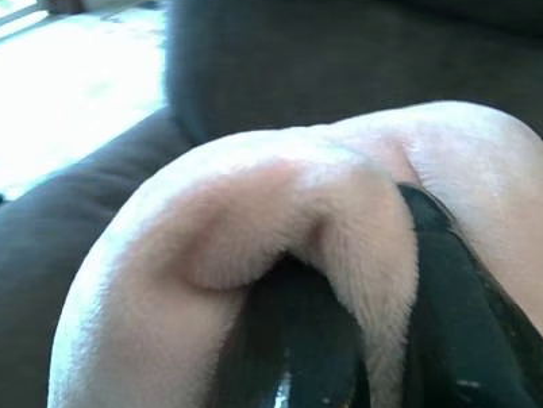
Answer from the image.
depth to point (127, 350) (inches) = 2.7
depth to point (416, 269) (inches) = 2.5
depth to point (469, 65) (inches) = 19.2
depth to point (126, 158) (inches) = 24.0
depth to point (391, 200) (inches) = 2.7
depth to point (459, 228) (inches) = 3.2
